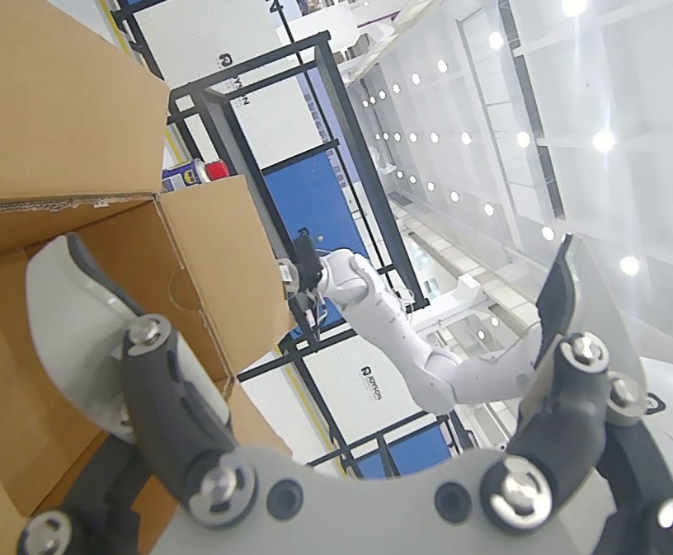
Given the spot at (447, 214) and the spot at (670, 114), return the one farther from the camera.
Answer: spot at (447, 214)
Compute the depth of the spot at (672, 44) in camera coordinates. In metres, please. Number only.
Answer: 3.58
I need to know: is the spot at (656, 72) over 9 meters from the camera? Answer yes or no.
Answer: No
